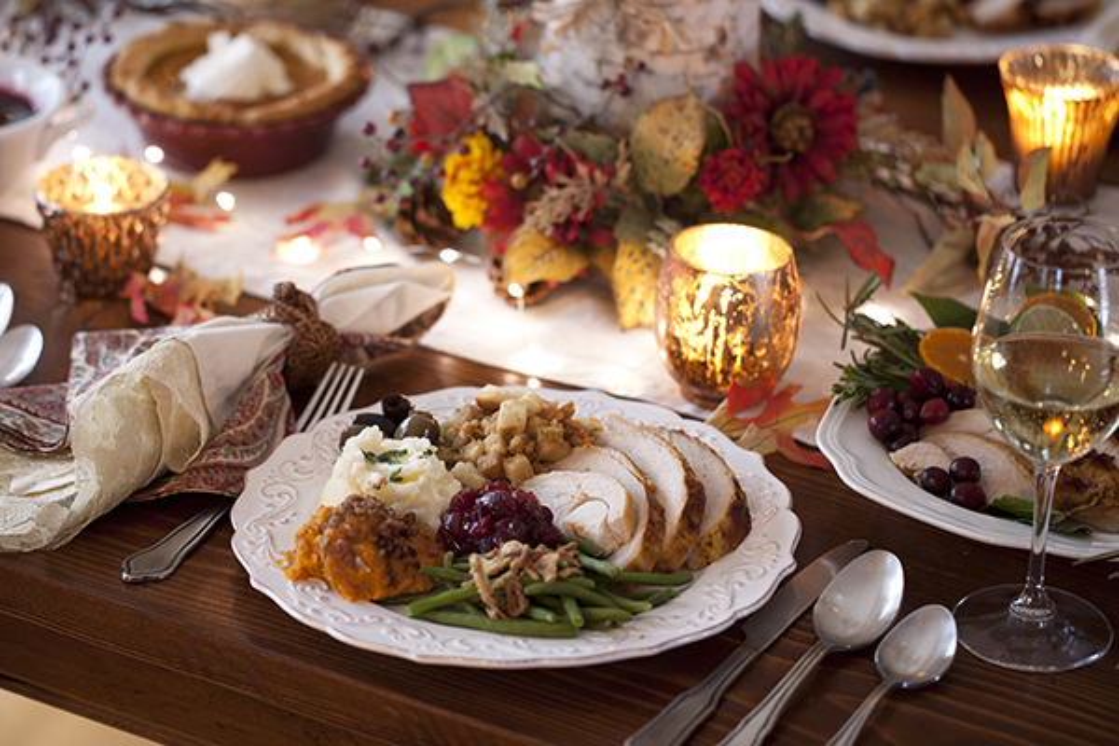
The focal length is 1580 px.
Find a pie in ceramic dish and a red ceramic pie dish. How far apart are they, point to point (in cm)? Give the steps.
Pie in ceramic dish: at (237, 92), depth ≈ 126.4 cm
Red ceramic pie dish: at (241, 138), depth ≈ 126.2 cm
Difference in the image plane ≈ 3.8 cm
Depth difference = 126.4 - 126.2 = 0.2 cm
Distance = √(difference in the image plane² + depth difference²) = √(3.8² + 0.2²) = 3.8 cm
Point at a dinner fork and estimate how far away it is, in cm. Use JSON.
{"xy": [211, 515], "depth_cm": 88.3}
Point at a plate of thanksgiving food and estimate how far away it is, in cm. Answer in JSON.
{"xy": [513, 526], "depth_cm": 81.4}
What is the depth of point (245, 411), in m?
0.93
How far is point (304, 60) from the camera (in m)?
1.35
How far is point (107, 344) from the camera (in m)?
0.99
